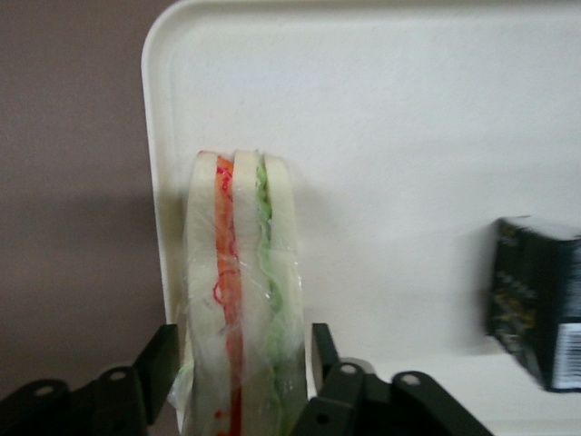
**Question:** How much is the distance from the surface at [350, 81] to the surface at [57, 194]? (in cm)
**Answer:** approx. 18 centimetres

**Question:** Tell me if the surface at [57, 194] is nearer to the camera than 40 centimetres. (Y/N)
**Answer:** Y

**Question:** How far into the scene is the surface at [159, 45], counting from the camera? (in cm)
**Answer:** approx. 18 centimetres

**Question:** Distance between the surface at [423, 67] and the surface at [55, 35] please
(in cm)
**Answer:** approx. 20 centimetres

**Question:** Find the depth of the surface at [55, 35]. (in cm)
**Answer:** approx. 19 centimetres

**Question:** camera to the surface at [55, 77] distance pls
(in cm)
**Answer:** approx. 19 centimetres

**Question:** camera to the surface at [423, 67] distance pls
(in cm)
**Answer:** approx. 19 centimetres

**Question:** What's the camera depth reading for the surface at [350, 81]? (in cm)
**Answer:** approx. 19 centimetres

